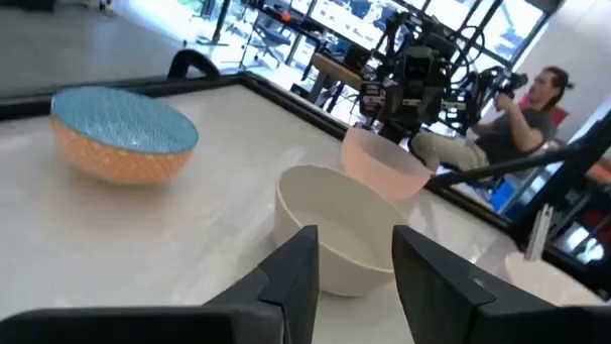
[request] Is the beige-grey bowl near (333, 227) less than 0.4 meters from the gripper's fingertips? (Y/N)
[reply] Y
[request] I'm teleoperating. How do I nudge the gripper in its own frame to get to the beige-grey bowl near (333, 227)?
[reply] left: 0.001 meters, down: 0.141 meters and forward: 0.282 meters
